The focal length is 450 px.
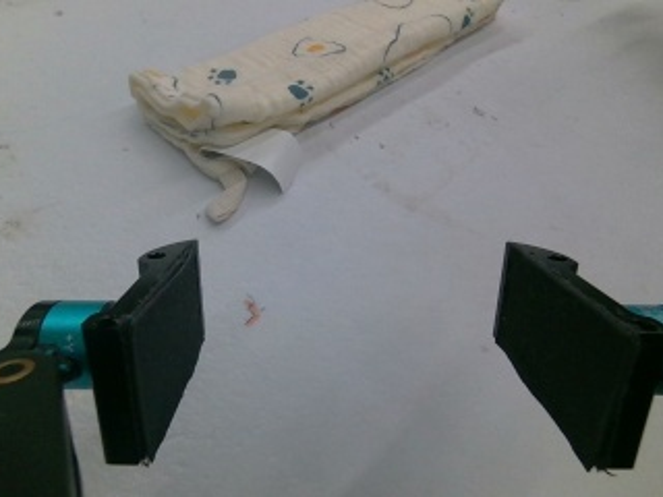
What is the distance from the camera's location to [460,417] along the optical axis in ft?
0.503

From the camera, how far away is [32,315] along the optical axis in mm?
76

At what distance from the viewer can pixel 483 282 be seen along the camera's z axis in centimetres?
19.1

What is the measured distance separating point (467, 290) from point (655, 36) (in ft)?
1.101

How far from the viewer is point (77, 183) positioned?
0.648 feet

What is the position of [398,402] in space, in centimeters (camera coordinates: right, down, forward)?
(2.2, 5.2, 15.3)

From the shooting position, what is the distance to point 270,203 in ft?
0.670

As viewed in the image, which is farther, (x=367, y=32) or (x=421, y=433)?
(x=367, y=32)

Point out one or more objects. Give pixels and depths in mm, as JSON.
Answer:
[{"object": "white label", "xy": [272, 160], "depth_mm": 206}]

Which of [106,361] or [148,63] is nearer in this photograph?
[106,361]

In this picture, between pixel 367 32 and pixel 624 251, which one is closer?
pixel 624 251

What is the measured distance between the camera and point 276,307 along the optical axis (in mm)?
170

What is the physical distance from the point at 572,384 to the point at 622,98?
0.297 m

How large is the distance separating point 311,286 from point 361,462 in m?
0.067

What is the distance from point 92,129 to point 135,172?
1.67 inches

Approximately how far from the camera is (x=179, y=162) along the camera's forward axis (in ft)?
0.703

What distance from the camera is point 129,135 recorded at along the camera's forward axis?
0.222 meters

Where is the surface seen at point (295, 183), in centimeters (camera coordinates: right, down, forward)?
(-1.8, -3.1, 21.5)
